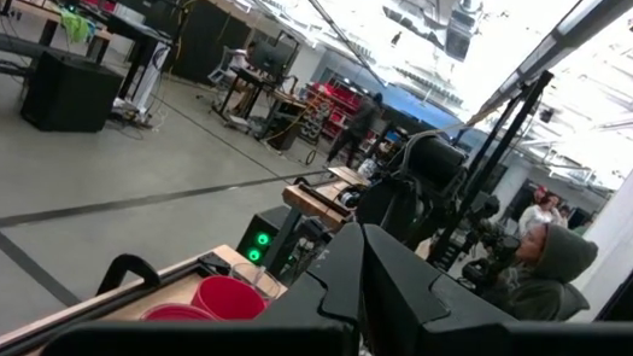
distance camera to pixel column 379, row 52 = 5.68 m
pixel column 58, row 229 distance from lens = 2.22 m
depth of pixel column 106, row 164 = 3.24 m
